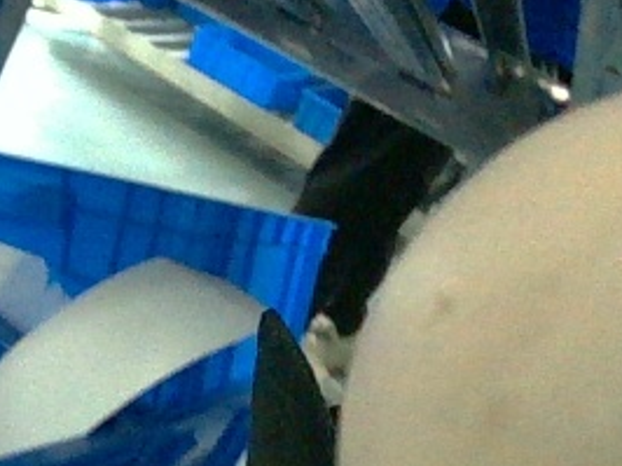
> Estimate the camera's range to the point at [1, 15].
87.5 centimetres
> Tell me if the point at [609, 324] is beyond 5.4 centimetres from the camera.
yes
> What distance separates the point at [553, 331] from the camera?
7.1 centimetres
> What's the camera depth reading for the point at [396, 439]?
7.8 centimetres
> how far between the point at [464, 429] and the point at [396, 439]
0.7 centimetres
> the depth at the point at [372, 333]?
8.5 centimetres
